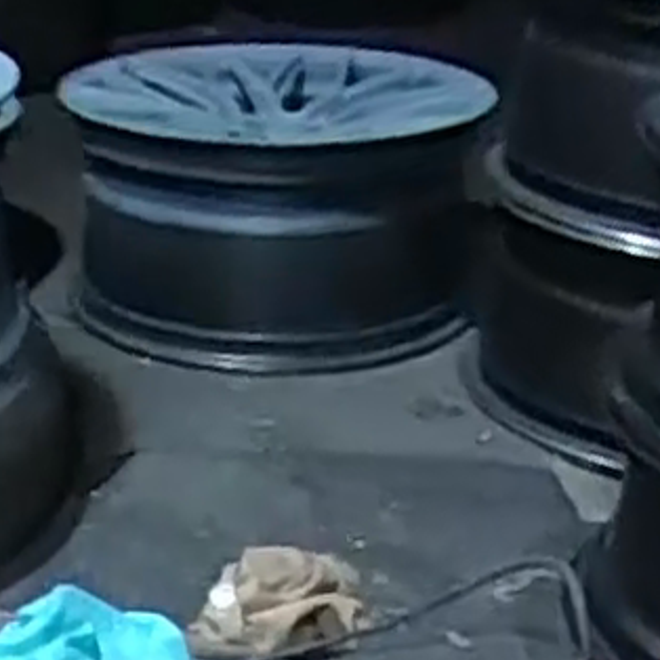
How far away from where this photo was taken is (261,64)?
75.47 inches

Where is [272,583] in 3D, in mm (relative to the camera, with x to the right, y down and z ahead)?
(-47, 210, 1193)

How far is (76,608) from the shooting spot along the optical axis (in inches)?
42.65

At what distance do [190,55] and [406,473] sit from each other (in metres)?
0.734

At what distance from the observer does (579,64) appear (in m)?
1.309

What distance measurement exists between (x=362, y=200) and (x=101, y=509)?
459 millimetres

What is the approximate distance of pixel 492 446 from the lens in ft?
5.077

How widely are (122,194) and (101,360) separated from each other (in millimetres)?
198

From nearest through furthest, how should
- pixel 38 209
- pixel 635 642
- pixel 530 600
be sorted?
pixel 635 642, pixel 530 600, pixel 38 209

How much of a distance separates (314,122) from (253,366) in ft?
1.044

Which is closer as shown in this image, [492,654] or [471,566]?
[492,654]

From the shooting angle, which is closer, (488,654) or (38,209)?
(488,654)

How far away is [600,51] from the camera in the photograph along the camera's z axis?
1.287 metres

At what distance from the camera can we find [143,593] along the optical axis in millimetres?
1252

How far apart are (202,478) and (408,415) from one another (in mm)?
254

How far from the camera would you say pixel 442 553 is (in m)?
1.391

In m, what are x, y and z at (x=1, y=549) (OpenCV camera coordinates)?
(-0.297, 0.198, 1.280)

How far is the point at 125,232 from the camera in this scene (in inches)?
67.39

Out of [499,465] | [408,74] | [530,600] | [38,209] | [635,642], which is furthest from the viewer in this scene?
[38,209]

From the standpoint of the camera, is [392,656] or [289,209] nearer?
[392,656]

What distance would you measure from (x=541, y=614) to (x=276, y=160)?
0.605 metres

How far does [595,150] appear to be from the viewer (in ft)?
4.607

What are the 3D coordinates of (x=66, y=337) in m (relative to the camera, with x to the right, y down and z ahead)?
(-0.322, 0.008, 1.760)
